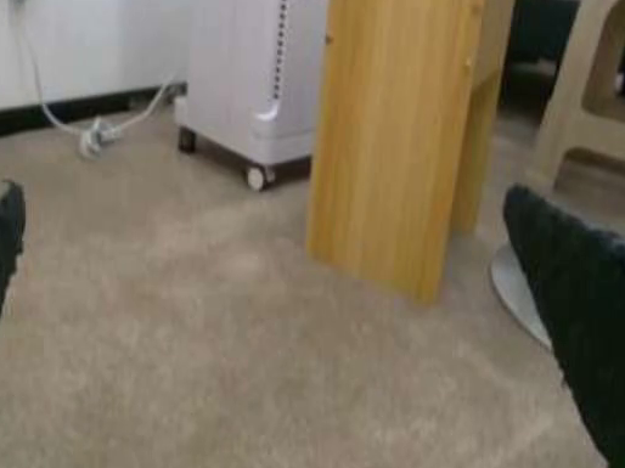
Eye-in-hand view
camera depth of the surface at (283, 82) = 125 cm
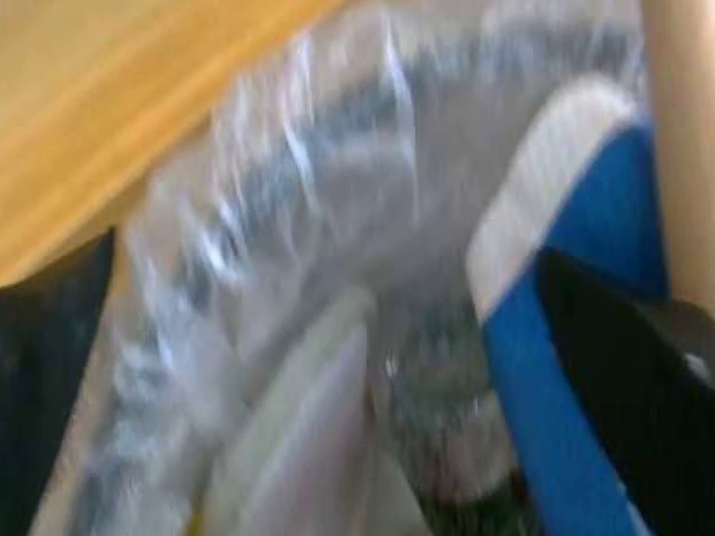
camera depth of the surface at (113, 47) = 31 cm
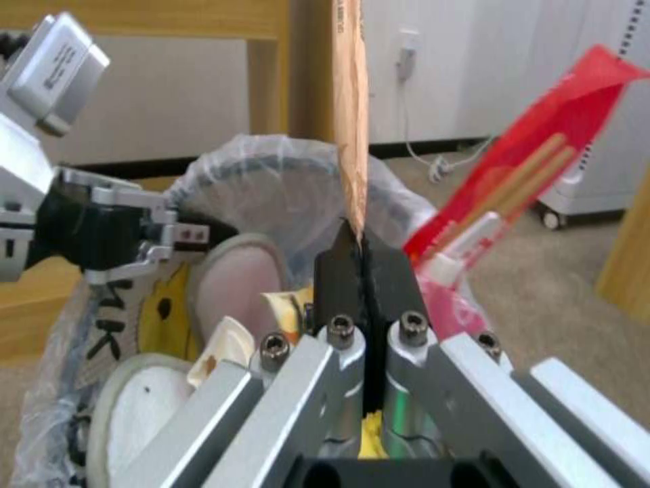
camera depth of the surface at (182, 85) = 107 cm
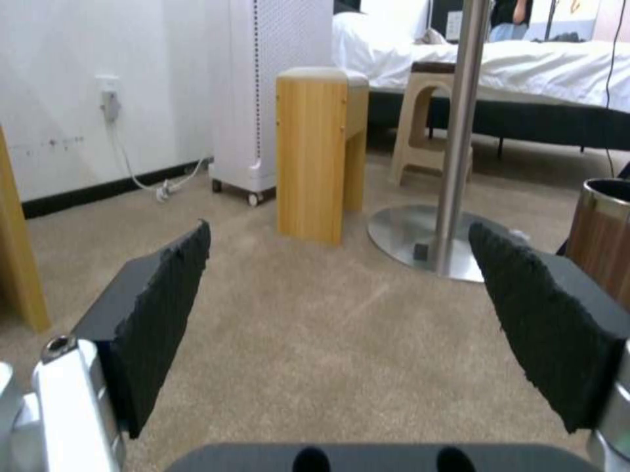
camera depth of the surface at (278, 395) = 57 cm
